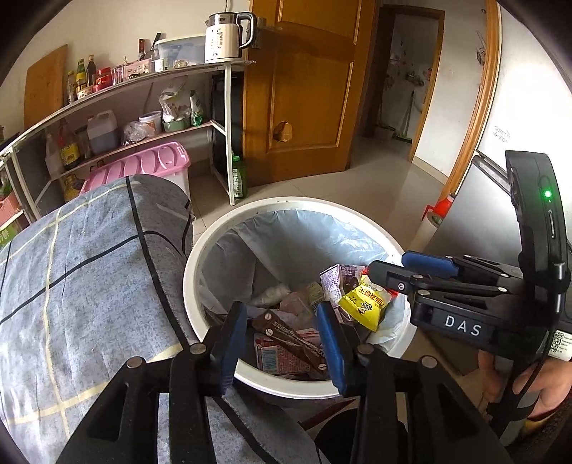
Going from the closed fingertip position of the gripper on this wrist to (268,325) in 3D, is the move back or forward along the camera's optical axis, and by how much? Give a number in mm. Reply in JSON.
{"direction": "forward", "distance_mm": 59}

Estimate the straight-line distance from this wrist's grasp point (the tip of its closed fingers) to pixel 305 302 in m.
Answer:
0.157

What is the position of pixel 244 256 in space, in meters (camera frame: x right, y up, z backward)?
(-0.054, -0.009, -0.298)

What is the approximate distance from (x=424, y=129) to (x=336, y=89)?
1380 mm

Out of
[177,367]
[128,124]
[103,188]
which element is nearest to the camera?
[177,367]

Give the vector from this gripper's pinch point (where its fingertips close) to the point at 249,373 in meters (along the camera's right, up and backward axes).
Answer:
(-0.024, -0.053, -0.007)

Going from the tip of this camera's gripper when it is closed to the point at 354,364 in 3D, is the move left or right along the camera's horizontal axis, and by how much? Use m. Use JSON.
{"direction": "right", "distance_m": 0.027}

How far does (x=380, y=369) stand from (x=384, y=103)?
10.648 feet

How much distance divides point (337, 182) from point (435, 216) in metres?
0.724

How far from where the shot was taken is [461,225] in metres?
0.467

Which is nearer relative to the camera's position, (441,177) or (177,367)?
(177,367)

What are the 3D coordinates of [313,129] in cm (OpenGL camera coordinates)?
(17.7, 71.9, -116.1)

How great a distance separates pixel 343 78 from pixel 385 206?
846 mm

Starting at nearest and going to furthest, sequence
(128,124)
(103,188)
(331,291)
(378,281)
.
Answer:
(378,281)
(331,291)
(103,188)
(128,124)

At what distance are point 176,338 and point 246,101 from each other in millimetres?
1083

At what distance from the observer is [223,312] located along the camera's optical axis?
0.236 m

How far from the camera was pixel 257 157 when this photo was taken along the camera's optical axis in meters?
1.130

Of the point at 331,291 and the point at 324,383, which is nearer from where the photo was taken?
the point at 324,383

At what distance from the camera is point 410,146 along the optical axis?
99.43 inches

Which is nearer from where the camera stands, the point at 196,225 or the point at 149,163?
the point at 149,163

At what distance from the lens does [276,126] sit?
3.449ft

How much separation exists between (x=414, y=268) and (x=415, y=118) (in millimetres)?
3693

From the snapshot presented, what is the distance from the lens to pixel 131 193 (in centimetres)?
28.4

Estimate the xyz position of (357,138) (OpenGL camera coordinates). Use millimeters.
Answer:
(872, 1315, -2244)

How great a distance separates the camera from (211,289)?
0.232 m

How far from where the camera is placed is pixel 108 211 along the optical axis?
0.251m

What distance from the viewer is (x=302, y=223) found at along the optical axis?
30.6cm
